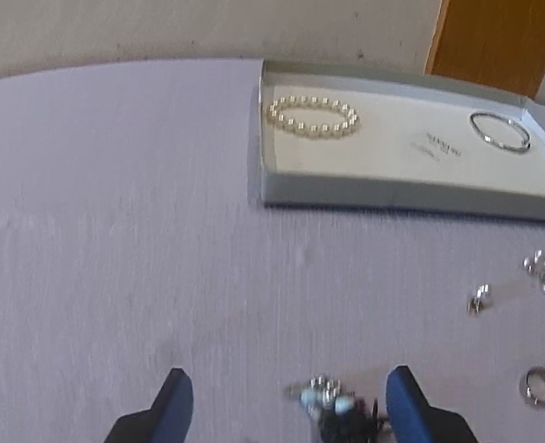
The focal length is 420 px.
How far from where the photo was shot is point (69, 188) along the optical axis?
26.4cm

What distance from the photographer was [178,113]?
0.343m

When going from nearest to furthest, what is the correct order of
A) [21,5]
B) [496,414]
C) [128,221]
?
[496,414] < [128,221] < [21,5]

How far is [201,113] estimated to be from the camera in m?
0.343

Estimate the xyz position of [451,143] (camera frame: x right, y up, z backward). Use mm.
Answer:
(155, 72, -336)

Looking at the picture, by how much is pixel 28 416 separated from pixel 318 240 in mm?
180

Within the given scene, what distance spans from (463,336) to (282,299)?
9.7 centimetres

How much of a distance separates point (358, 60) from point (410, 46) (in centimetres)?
6.7

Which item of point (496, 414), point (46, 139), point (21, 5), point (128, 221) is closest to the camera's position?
point (496, 414)

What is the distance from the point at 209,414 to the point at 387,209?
17.0 cm

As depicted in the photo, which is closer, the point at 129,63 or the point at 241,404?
the point at 241,404

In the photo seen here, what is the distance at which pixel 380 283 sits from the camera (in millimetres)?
216

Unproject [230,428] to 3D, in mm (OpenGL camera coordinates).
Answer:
(-18, -84, -154)

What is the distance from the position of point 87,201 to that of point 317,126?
0.605 feet

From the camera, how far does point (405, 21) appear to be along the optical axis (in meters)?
0.429

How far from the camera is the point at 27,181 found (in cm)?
27.0

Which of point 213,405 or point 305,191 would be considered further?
point 305,191

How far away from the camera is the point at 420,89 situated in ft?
1.284

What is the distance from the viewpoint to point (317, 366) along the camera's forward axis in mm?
178

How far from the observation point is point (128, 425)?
0.268 feet

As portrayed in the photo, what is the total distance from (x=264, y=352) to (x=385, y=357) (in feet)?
0.189

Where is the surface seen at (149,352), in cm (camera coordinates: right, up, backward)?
(-5.8, -5.9, -17.8)

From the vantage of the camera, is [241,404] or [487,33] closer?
[241,404]
